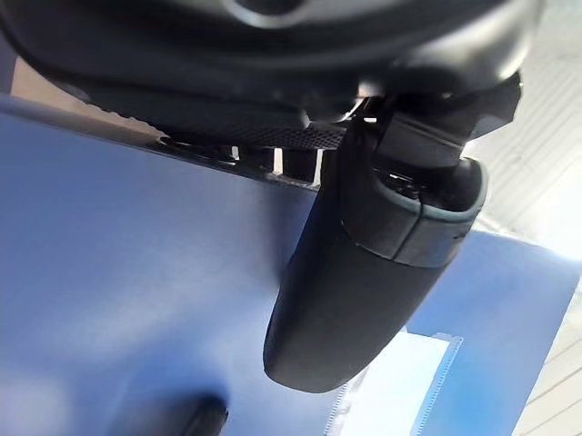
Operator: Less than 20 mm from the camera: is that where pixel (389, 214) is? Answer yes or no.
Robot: no
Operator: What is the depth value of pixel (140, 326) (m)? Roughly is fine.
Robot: 0.11
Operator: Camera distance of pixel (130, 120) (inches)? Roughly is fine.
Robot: 3
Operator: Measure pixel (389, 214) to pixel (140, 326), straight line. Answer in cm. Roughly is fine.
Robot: 11
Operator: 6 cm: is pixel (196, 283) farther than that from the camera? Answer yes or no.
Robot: yes
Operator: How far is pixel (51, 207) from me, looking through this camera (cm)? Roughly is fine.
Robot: 8
